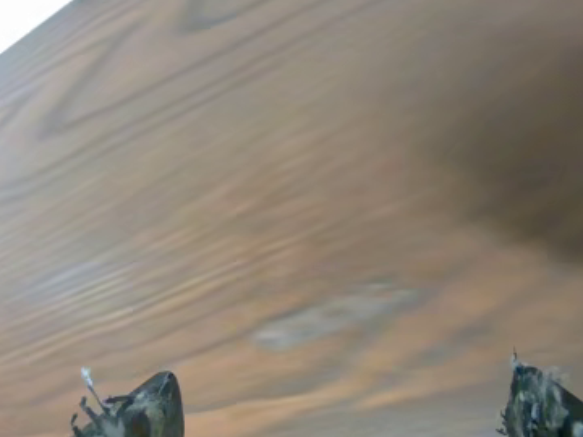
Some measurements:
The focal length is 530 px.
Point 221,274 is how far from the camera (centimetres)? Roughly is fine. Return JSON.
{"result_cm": 29}
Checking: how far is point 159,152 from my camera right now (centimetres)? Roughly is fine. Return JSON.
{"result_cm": 34}
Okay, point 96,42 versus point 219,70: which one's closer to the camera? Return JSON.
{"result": "point 219,70"}
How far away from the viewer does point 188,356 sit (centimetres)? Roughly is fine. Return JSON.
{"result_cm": 29}
